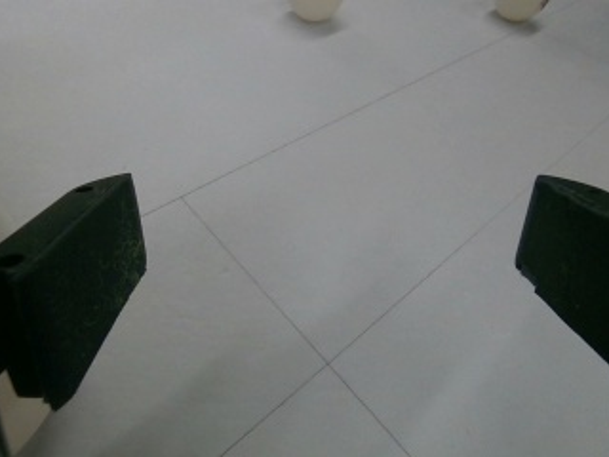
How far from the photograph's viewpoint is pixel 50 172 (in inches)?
6.84

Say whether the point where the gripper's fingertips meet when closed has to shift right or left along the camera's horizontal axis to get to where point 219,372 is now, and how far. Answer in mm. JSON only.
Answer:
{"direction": "left", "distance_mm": 31}

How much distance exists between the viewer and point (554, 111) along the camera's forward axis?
248mm

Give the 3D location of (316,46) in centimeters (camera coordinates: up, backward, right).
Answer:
(11.8, -26.7, 0.8)

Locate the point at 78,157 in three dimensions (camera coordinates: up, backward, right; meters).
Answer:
(0.031, -0.181, -0.099)

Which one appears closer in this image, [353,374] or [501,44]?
[353,374]

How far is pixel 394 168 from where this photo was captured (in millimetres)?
200

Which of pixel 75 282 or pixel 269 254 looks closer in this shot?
pixel 75 282

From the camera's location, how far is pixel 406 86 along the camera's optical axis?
248mm

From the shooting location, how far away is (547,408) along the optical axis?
0.13 m

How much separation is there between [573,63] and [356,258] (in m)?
0.25

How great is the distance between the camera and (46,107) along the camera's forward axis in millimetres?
200

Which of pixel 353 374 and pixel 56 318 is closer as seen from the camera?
pixel 56 318

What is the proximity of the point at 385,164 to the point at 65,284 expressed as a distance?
0.525ft

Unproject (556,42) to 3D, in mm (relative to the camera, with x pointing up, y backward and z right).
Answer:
(140, -309, 190)

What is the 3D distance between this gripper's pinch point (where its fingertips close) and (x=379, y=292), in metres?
0.06

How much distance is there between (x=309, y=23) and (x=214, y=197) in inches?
6.88

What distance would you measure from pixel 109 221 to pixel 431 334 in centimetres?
11.3

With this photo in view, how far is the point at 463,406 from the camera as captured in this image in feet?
0.43

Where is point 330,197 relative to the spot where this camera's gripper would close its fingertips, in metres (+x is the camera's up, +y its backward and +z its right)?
(0.009, -0.075, 0.007)

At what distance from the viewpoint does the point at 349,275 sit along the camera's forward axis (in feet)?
0.52

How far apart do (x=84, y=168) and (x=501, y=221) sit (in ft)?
0.60

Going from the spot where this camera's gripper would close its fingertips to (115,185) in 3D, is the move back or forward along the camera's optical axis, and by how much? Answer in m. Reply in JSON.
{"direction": "back", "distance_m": 0.025}

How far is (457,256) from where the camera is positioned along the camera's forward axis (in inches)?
6.68

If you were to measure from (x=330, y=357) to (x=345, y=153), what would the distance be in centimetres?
10.4

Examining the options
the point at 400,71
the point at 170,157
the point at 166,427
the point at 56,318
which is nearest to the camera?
the point at 56,318

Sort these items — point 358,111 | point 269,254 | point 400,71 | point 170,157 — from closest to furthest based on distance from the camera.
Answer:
point 269,254 < point 170,157 < point 358,111 < point 400,71
